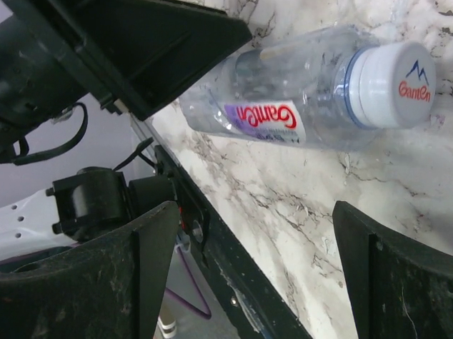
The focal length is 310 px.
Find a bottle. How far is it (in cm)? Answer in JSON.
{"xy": [299, 89], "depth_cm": 13.0}
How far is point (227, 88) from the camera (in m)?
0.17
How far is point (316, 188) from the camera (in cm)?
20.9
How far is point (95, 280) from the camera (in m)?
0.08
